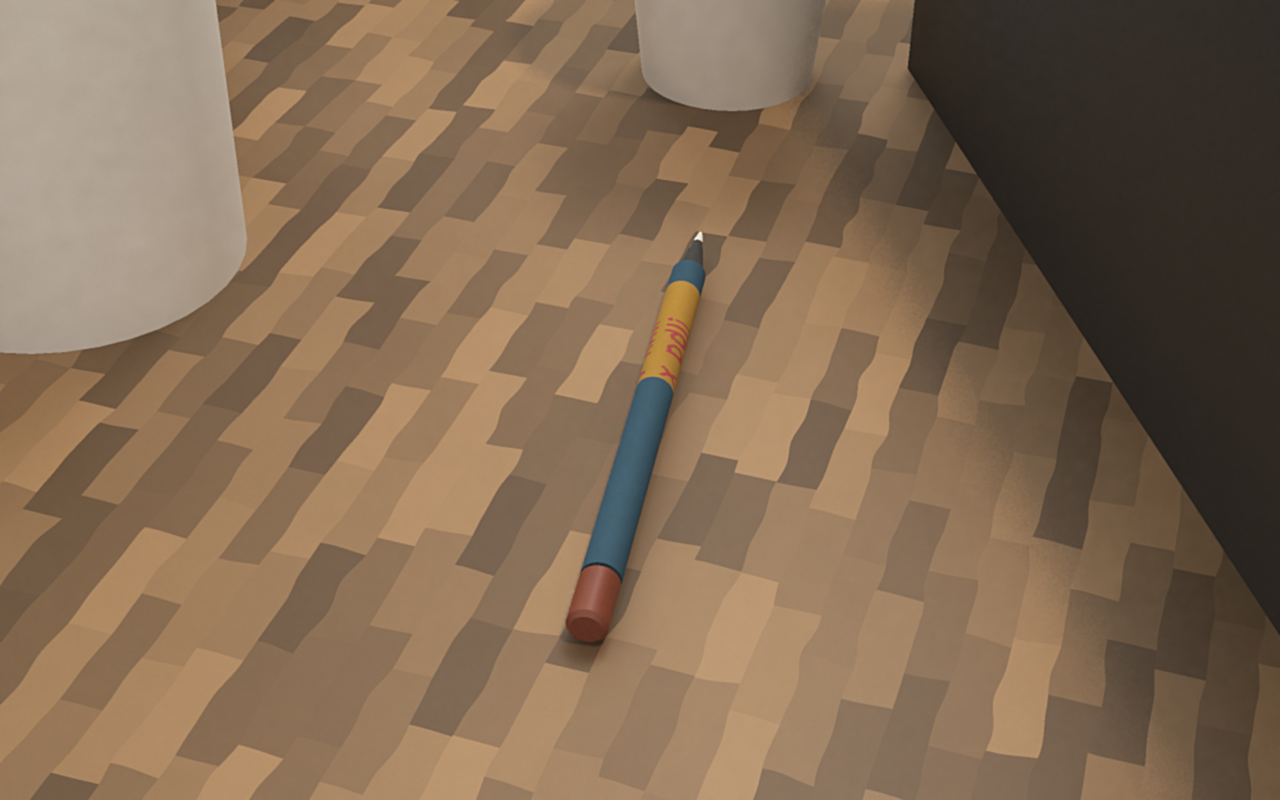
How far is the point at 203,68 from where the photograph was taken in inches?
16.71

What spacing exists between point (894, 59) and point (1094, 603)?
23.8 centimetres

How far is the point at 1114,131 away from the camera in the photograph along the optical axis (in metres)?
0.412

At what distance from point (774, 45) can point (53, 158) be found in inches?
8.08

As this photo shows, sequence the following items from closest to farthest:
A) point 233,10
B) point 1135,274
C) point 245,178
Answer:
1. point 1135,274
2. point 245,178
3. point 233,10

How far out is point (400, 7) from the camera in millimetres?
583

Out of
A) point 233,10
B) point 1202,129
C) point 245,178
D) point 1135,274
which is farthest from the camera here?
point 233,10

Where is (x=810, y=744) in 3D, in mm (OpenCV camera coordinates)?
(31, 62, 336)

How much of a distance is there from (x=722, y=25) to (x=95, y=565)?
0.234 meters

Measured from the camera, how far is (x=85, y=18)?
39.0cm

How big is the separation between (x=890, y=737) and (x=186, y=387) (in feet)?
0.592

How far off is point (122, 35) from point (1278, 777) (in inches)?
10.75

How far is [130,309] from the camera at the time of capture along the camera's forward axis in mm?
432

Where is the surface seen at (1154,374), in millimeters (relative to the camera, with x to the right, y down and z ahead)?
(111, -5, 404)

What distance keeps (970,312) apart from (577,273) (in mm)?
96

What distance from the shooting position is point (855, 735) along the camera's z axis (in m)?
0.338

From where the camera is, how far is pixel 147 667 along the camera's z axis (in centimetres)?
35.0

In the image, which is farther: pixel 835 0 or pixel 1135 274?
pixel 835 0

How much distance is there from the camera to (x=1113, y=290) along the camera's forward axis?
0.421 meters

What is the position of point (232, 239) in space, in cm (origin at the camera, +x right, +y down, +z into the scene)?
(-9.9, -3.9, 45.4)

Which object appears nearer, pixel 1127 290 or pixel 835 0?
pixel 1127 290

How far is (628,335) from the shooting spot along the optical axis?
439mm
